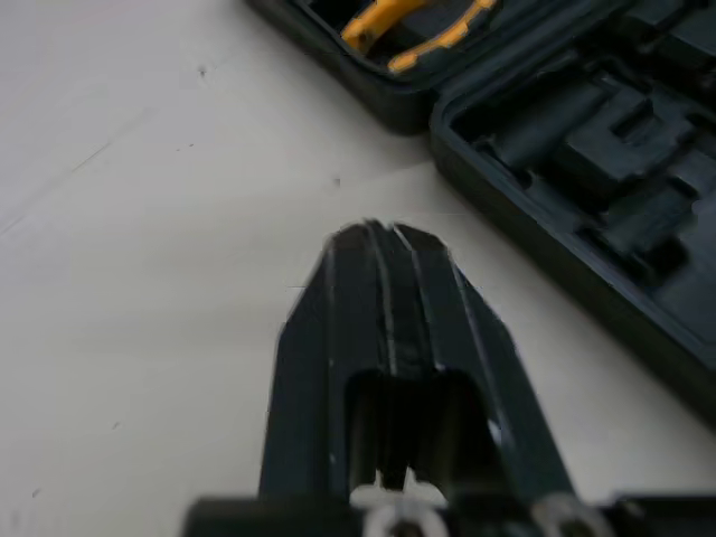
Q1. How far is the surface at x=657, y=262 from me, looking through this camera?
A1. 0.152 meters.

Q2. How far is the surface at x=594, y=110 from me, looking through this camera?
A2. 0.183 meters.

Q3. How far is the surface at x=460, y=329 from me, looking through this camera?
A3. 0.062 meters.

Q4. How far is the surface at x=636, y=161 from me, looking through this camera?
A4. 0.167 meters.

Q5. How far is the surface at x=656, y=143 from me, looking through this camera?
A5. 0.173 meters.

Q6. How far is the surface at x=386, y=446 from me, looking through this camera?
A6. 0.064 meters.

